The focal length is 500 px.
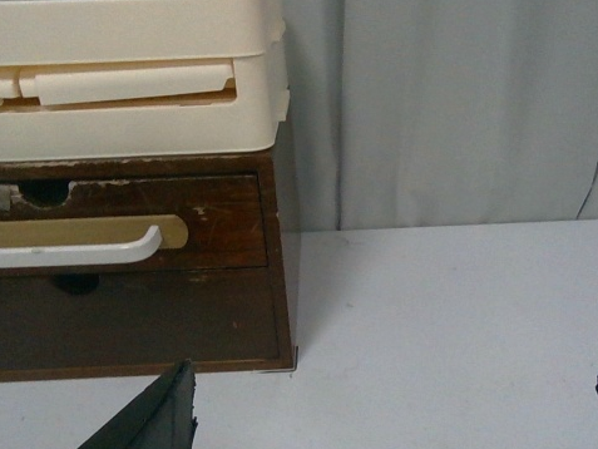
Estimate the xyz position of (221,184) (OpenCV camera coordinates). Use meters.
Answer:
(-0.057, -0.029, 0.377)

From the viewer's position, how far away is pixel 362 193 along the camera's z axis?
673 mm

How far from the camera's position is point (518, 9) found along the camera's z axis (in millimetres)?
546

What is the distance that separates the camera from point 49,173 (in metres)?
0.373

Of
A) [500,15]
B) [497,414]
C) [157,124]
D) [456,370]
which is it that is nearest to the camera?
[157,124]

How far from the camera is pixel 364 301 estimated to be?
1.837 feet

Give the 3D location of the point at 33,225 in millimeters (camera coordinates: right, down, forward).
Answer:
(-201, 1, 392)

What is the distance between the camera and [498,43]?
0.565 m

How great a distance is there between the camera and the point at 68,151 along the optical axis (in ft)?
1.212

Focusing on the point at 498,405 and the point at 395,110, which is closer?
the point at 498,405

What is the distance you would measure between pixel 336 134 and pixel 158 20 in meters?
0.333

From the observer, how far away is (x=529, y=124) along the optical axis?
614mm

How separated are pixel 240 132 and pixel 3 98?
0.163 metres

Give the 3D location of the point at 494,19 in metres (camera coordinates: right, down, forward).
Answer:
(0.219, -0.229, 0.553)

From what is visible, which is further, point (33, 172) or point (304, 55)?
point (304, 55)

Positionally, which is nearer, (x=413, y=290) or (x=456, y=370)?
(x=456, y=370)

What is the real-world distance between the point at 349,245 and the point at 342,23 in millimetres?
275

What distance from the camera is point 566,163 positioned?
64.0 cm

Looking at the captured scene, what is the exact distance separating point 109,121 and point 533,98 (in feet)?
1.596

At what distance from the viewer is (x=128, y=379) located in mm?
471

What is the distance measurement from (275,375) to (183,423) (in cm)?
38.7

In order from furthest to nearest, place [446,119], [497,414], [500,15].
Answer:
1. [446,119]
2. [500,15]
3. [497,414]

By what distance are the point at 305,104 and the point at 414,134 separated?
141 millimetres
